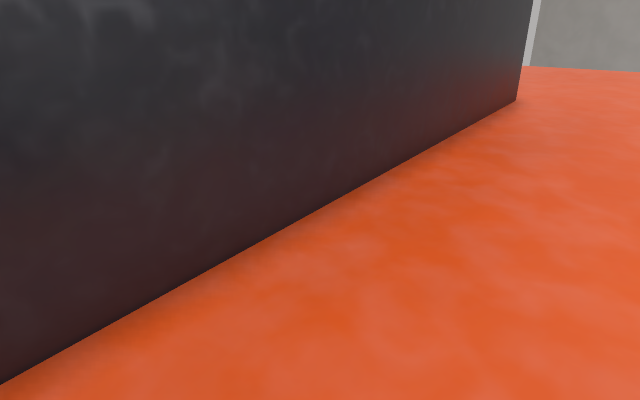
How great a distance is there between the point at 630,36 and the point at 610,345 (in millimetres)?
5921

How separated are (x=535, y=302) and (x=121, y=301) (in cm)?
26.1

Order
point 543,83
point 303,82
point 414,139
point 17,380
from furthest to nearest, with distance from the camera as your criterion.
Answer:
point 543,83
point 414,139
point 303,82
point 17,380

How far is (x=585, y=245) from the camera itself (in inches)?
12.08

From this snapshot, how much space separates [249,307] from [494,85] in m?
0.563

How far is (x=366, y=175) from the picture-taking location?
42.5 cm

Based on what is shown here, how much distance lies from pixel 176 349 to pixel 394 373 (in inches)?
4.83

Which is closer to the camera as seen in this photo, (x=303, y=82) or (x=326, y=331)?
(x=326, y=331)

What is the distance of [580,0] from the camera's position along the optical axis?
4.804m

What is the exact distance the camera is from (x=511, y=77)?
692 mm

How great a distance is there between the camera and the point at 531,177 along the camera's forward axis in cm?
42.6

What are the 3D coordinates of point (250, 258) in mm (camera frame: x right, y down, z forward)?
(-54, 45, 308)

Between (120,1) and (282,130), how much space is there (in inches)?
5.53

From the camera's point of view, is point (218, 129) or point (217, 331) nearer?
point (217, 331)

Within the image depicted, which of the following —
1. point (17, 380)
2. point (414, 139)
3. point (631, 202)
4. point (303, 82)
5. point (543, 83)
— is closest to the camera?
point (17, 380)

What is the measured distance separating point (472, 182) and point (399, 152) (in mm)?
90

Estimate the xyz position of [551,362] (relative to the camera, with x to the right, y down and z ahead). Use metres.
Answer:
(0.122, 0.086, 0.210)

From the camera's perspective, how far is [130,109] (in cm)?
22.3

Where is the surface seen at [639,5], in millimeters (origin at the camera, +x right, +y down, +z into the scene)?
(3586, -2183, 4475)

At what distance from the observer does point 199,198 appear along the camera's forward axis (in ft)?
0.898

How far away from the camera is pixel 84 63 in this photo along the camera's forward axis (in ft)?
0.658

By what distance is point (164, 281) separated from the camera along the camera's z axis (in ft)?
0.887
